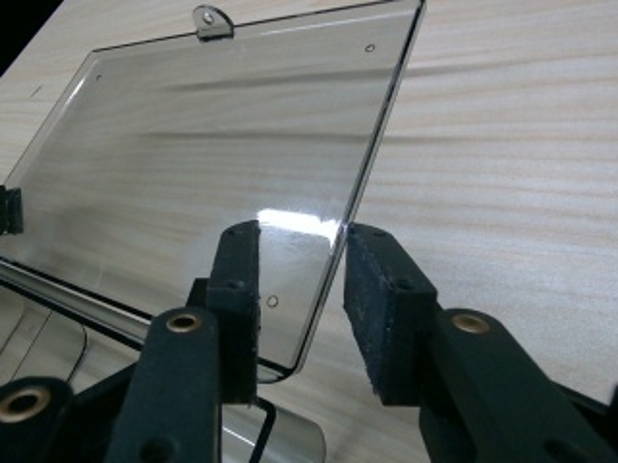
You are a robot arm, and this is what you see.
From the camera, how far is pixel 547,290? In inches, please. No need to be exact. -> 5 in
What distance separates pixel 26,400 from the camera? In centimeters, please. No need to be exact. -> 5 cm
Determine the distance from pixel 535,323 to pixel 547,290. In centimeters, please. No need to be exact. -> 1 cm
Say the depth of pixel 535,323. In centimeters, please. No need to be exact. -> 12 cm
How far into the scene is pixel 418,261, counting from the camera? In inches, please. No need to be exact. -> 6 in
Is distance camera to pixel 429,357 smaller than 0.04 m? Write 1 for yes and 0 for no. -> 0
